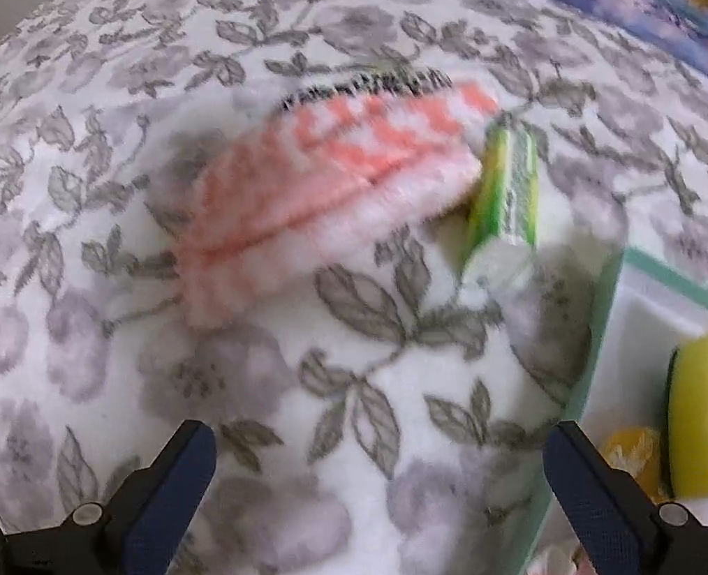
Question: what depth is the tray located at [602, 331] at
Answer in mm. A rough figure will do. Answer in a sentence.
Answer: I'd say 161 millimetres.

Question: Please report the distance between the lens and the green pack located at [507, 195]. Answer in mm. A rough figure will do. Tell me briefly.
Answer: Around 167 millimetres.

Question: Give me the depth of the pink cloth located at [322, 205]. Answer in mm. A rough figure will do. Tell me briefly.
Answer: Estimated at 179 millimetres.

